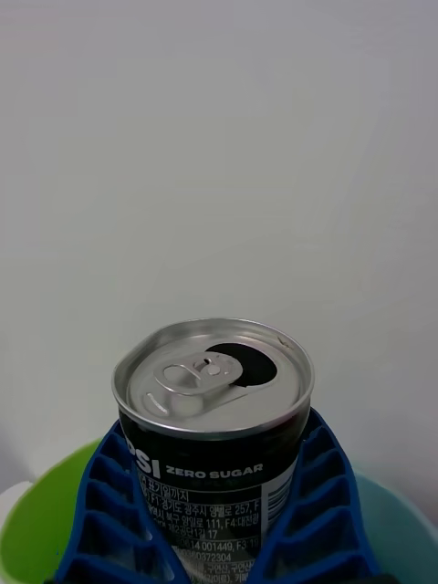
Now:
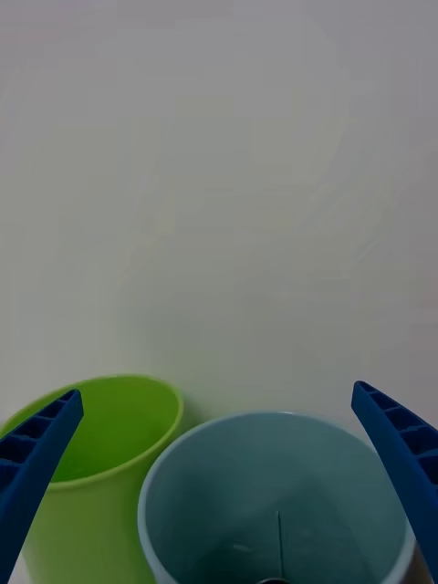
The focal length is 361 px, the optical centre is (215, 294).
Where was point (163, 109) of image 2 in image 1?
[128, 155]
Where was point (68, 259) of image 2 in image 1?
[65, 315]
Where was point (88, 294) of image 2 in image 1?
[90, 347]
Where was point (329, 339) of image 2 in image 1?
[342, 380]
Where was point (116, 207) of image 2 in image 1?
[100, 259]
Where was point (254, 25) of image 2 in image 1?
[203, 54]
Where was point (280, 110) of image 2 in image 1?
[247, 140]
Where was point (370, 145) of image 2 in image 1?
[352, 165]
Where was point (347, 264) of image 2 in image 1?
[347, 297]
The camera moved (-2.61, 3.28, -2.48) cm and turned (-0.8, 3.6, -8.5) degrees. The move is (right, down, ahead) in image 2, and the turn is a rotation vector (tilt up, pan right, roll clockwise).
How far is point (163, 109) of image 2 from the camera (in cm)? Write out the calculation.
In image 1: (128, 155)
Lens distortion: small
Without the rotation = (128, 155) rotated by (0.8, -3.6, 8.5) degrees = (126, 134)
Shift in x = 126 - 163 = -37 px
Pixels from centre = 126 - 215 = -89 px
Depth = (focal length · move right - pixels from centre · move ahead) / shift = (361 · (-2.61) - (-89) · (-2.48)) / (-37) = (-942.21 - 220.72) / (-37) = -1162.93 / (-37) = 31.4 cm
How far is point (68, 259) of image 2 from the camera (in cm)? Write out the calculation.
In image 1: (65, 315)
Lens distortion: small
Without the rotation = (65, 315) rotated by (0.8, -3.6, 8.5) degrees = (37, 286)
Shift in x = 37 - 68 = -31 px
Pixels from centre = 37 - 215 = -178 px
Depth = (focal length · move right - pixels from centre · move ahead) / shift = (361 · (-2.61) - (-178) · (-2.48)) / (-31) = (-942.21 - 441.44) / (-31) = -1383.65 / (-31) = 44.6 cm
